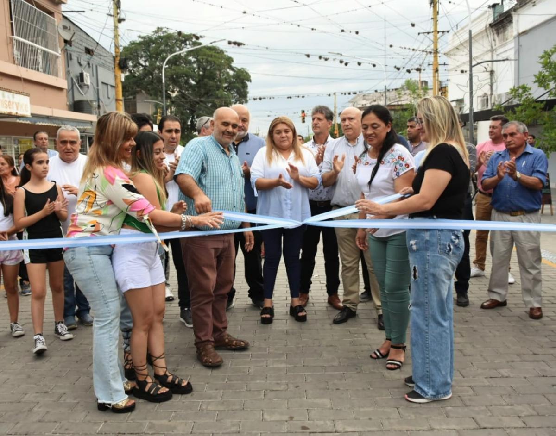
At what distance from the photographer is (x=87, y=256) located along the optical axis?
363 centimetres

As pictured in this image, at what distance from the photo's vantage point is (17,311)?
217 inches

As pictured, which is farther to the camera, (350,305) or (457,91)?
(457,91)

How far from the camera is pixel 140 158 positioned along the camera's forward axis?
13.0ft

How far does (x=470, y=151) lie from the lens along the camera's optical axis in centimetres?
640

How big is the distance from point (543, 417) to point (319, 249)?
281 inches

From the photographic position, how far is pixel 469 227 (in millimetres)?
3783

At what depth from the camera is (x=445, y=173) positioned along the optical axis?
357cm

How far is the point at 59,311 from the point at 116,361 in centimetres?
195

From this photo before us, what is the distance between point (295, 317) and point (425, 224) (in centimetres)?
251

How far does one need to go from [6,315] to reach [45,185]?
1957 millimetres

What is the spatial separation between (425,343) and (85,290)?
2.40 meters

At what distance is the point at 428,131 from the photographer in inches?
148

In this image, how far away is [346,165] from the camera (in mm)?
5879

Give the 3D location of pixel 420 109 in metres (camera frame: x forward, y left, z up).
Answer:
(3.82, -1.01, 0.77)

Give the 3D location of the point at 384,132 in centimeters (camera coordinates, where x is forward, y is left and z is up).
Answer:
(466, -93, 74)

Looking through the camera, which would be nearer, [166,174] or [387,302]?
[387,302]

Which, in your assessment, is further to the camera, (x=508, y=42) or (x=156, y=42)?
(x=156, y=42)

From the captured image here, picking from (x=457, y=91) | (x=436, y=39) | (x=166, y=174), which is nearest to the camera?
(x=166, y=174)

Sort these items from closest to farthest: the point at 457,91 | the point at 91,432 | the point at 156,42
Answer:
the point at 91,432, the point at 457,91, the point at 156,42

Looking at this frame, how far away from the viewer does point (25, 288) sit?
24.5ft

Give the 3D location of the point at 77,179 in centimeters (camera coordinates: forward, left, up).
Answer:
(568, 212, 41)

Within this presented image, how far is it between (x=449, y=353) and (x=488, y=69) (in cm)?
3592
